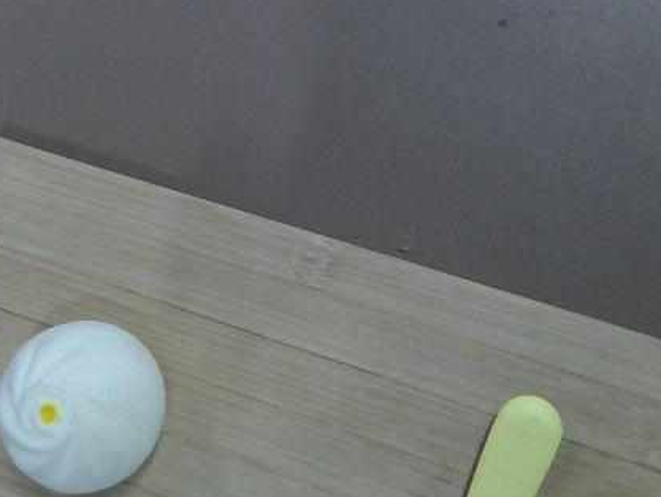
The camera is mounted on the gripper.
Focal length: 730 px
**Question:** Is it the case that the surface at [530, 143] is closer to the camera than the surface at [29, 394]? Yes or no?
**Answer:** No.

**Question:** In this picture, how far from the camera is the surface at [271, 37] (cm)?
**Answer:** 29.5 cm.

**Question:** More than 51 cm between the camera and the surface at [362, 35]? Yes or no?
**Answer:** No.

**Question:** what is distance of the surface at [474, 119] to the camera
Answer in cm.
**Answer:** 28.2 cm.

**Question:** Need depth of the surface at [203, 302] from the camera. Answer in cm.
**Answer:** 27.1 cm.

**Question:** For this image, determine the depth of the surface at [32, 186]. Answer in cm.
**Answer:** 28.3 cm.

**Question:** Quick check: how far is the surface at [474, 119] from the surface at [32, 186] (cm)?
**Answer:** 17.4 cm.

